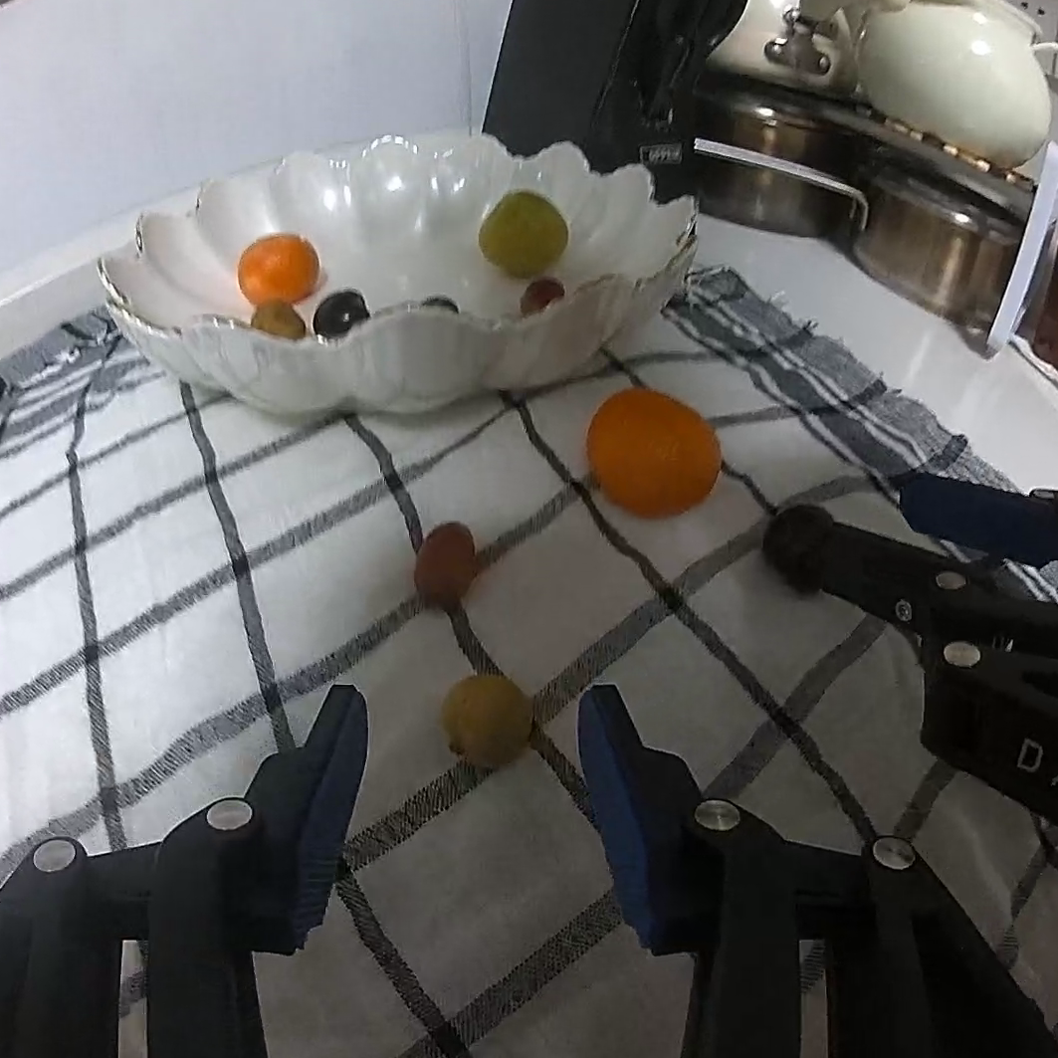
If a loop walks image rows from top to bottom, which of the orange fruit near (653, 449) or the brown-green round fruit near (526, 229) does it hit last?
The orange fruit.
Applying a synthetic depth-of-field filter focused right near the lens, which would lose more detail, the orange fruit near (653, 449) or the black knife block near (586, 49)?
The black knife block.
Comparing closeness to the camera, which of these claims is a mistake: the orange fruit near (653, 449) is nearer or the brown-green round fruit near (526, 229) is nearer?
The brown-green round fruit is nearer.
